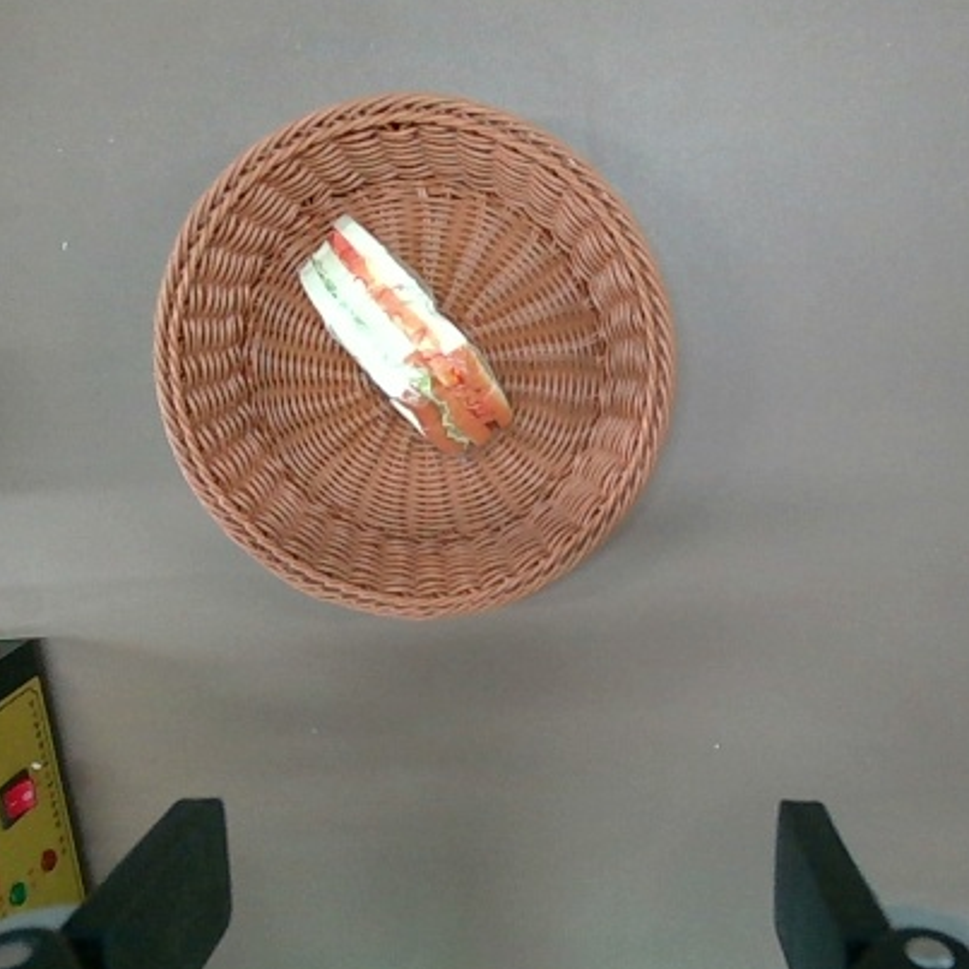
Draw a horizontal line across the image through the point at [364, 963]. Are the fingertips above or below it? In the image, the fingertips are above the point at [364, 963].
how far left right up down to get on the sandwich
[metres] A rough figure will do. You'd go 0.07 metres left and 0.09 metres up.
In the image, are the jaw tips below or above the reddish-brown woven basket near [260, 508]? In the image, the jaw tips are below the reddish-brown woven basket near [260, 508].
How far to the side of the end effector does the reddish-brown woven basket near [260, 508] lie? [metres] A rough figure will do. 0.18 metres left.
